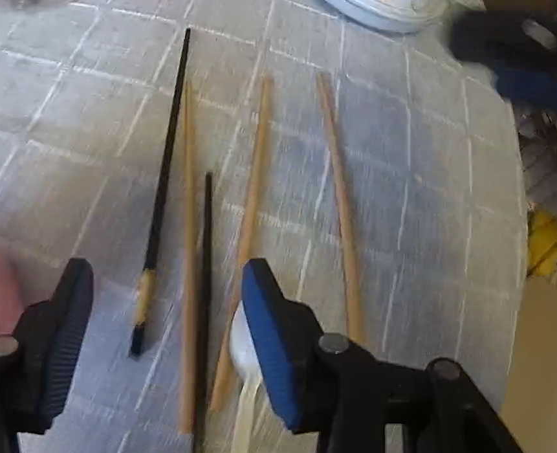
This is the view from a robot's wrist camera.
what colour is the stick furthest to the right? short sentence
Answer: It's light brown.
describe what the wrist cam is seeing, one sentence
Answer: A black gripper is over a grey checked tablecloth with several thin wooden and black sticks and a white spoon lying on it.
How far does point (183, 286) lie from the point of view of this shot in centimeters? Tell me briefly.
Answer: Somewhere near 23.2 centimetres.
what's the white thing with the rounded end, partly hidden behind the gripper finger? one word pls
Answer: Spoon
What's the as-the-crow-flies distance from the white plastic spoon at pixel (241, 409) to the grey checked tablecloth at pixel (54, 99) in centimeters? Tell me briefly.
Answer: Just about 24.6 centimetres.
